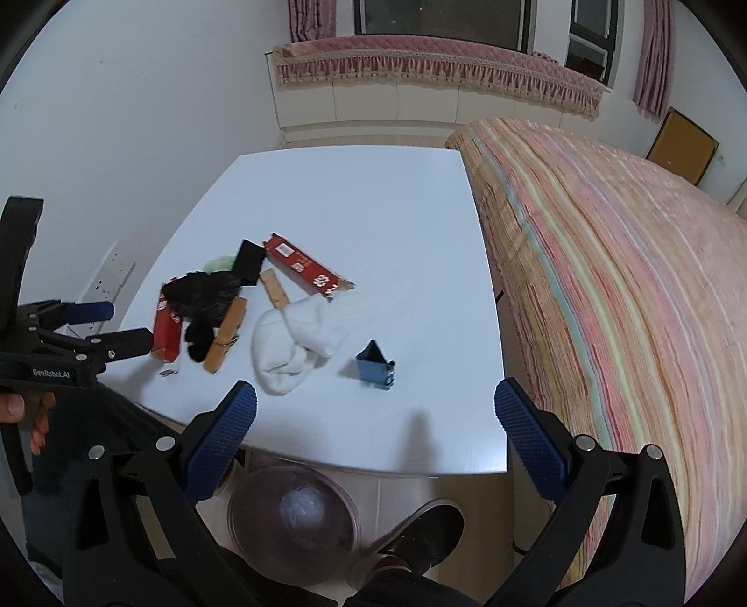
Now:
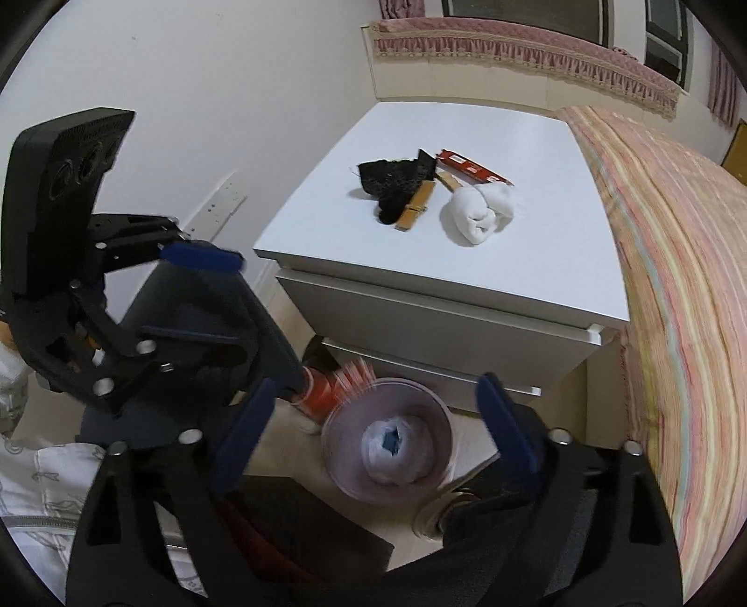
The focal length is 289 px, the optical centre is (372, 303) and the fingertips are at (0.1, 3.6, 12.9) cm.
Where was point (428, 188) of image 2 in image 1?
[238, 309]
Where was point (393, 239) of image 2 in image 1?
[201, 385]
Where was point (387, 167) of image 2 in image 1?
[194, 285]
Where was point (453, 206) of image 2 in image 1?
[254, 345]
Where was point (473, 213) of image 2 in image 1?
[268, 364]
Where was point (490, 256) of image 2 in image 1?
[303, 408]
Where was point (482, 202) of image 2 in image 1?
[285, 341]
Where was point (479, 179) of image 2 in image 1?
[306, 280]
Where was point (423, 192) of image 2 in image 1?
[232, 317]
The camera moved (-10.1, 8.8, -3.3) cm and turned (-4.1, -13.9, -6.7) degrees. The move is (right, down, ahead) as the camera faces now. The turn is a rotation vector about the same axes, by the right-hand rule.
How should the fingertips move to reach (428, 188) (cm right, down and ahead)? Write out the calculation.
Same point in image 1: (238, 309)
Lens distortion: too large to triangulate
Depth by eye ≈ 25.0 cm
Right of the camera ≈ 5.2 cm
Down from the camera ≈ -10.7 cm
Offset = (right, down, depth) − fingertips = (5.2, -10.7, 25.0) − (0.1, 3.6, 12.9) = (5.1, -14.3, 12.1) cm
If I closed now, would that point be between the fingertips? no
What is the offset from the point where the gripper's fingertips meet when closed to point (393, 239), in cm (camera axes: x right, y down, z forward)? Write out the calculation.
Same point in image 1: (201, 385)
Lens distortion: too large to triangulate
Depth by eye ≈ 24.0 cm
Right of the camera = (x − centre x) × depth / focal length = (393 − 372) × 24.0 / 289 = 1.7 cm
Down from the camera = (y − centre y) × depth / focal length = (239 − 303) × 24.0 / 289 = -5.3 cm
Offset = (right, down, depth) − fingertips = (1.7, -5.3, 24.0) − (0.1, 3.6, 12.9) = (1.6, -8.9, 11.1) cm
If I closed now, would that point be between the fingertips? no
